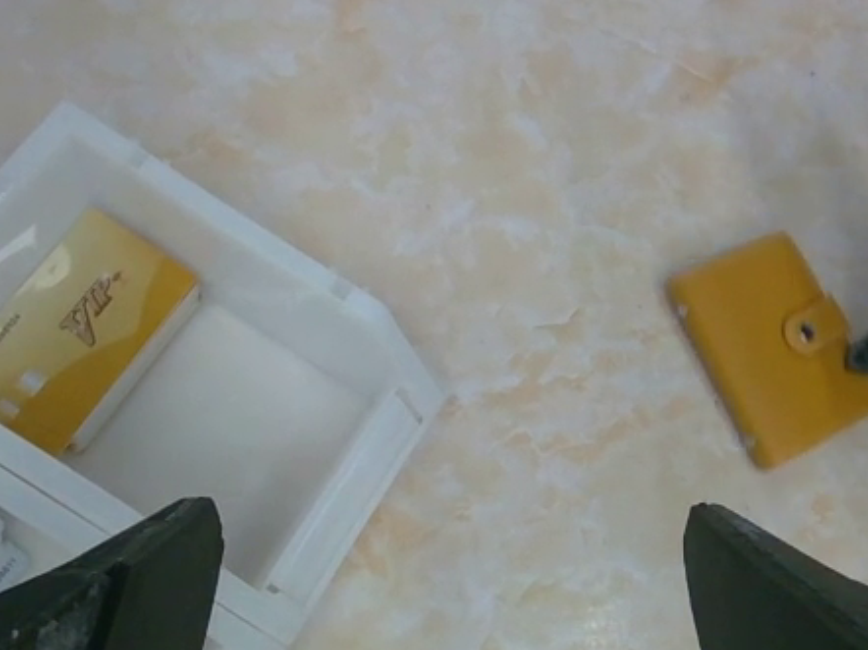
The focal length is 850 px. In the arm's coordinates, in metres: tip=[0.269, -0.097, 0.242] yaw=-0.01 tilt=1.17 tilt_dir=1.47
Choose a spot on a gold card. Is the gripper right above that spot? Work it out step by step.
Gold card: at (65, 348)
Where the gripper would land: (337, 613)
Offset right in the image ≈ -0.115 m
Offset up in the image ≈ 0.100 m
Image right, in the arm's axes = (cos(yaw), sin(yaw)) = (cos(-0.01), sin(-0.01)) = (1.000, -0.010)
Image up, in the arm's axes = (-sin(yaw), cos(yaw)) = (0.010, 1.000)
Move = offset right · image right + offset up · image up = -0.115 · (1.000, -0.010) + 0.100 · (0.010, 1.000) = (-0.114, 0.101) m
Goal = tip + move = (0.269, -0.097) + (-0.114, 0.101) = (0.155, 0.004) m
Length of the move = √((-0.114)² + 0.101²) = 0.152 m
Lined up (within 0.02 m)? 0.152 ≥ 0.02, so no
